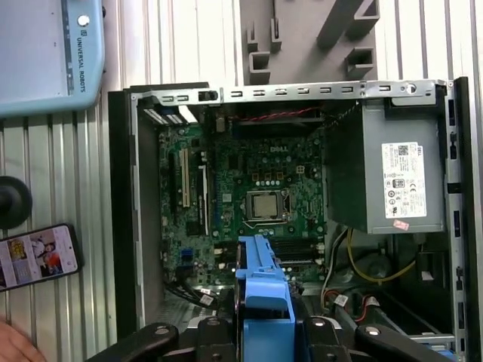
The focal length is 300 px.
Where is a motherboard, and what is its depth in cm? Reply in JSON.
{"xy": [230, 185], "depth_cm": 44.9}
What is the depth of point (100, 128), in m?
0.468
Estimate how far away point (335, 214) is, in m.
0.423
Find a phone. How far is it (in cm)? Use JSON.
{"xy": [44, 254], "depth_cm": 45.3}
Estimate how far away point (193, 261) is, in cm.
44.6
